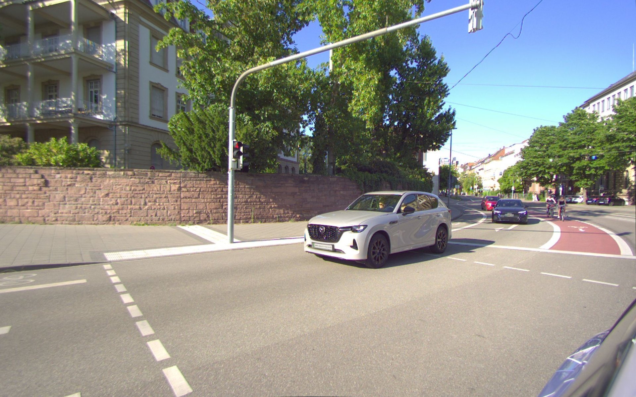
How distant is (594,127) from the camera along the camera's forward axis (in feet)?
166

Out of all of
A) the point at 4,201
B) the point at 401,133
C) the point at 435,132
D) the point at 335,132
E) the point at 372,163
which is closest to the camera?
the point at 4,201

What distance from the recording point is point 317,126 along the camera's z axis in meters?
17.0

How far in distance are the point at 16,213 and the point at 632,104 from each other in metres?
56.2

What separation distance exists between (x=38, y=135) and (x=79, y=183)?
2051cm

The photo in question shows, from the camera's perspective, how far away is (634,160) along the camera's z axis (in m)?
43.1

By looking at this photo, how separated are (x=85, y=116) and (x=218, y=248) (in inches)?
809

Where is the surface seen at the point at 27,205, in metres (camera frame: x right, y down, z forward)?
(-11.43, 0.44, 13.12)

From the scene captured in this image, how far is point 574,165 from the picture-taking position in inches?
2244

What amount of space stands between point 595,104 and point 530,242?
238 ft

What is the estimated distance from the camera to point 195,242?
10.1m

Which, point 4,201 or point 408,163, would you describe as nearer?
point 4,201

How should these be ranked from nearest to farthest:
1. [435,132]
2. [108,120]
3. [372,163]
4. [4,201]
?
[4,201] < [372,163] < [108,120] < [435,132]

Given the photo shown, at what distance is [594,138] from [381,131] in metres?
43.7

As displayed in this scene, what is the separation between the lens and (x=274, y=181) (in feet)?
52.3

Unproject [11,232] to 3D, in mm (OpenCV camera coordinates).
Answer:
(-9788, 1164, 10658)

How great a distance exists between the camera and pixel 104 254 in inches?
320

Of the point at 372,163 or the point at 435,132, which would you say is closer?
the point at 372,163

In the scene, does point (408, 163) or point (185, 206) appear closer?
point (185, 206)

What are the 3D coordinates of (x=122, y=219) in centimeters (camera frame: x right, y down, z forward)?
(-800, 98, 1376)

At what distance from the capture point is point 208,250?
9073 millimetres

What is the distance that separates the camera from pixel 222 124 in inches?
525

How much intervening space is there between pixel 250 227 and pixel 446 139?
23860mm
